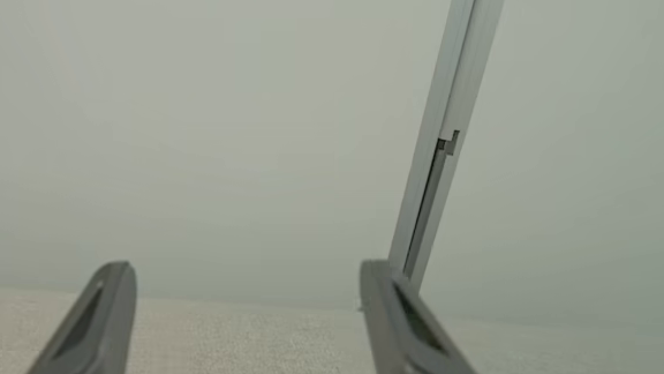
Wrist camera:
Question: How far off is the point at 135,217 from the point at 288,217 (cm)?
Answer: 20.5

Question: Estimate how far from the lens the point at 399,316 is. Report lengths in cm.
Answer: 8.8

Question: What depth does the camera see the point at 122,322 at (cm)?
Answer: 8.8

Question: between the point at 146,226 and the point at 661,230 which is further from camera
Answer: point at 661,230

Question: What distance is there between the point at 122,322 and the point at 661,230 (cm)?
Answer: 99.1

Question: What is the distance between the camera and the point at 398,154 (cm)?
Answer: 78.6

